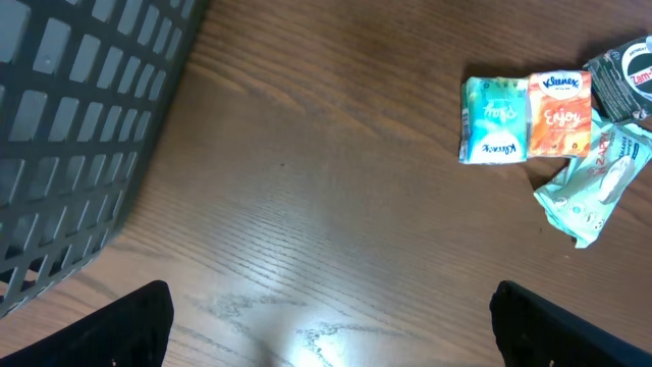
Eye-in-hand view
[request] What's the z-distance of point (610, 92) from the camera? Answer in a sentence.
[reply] Point (610, 92) appears at a camera distance of 0.277 metres.
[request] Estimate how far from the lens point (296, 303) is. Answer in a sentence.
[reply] In this image, the depth of point (296, 303) is roughly 0.338 metres.
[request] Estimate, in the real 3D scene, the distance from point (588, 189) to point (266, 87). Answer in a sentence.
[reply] The segment joining point (588, 189) and point (266, 87) has a length of 0.303 metres.
